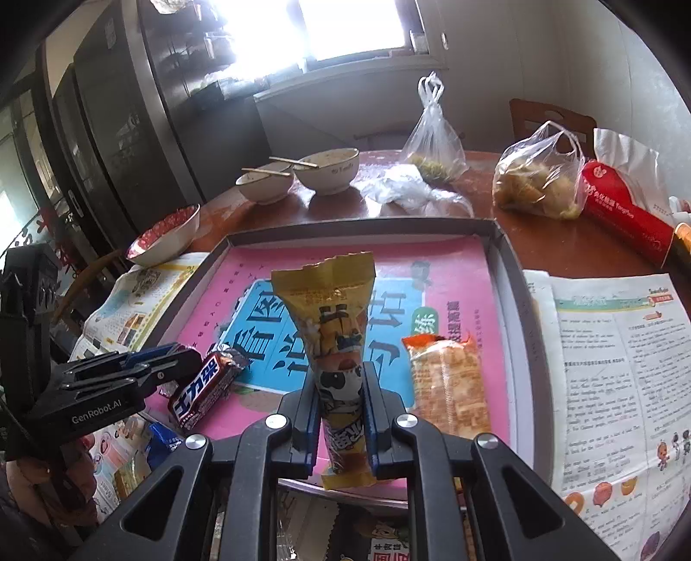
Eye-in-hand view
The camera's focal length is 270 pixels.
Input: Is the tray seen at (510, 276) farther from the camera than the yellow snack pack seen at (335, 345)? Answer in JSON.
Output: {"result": true}
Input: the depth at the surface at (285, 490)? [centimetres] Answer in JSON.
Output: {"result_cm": 13.2}
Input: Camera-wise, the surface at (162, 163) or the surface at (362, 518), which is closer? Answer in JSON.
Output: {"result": "surface at (362, 518)"}
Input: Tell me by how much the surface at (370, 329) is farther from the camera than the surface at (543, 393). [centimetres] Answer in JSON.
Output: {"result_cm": 8.8}
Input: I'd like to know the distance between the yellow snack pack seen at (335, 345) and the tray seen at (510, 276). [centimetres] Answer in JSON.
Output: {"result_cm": 16.7}
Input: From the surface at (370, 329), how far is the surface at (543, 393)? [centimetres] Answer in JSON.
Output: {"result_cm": 12.7}
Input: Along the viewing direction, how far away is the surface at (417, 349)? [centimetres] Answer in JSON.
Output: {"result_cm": 15.4}
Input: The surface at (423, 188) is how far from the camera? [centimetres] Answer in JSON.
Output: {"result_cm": 27.1}
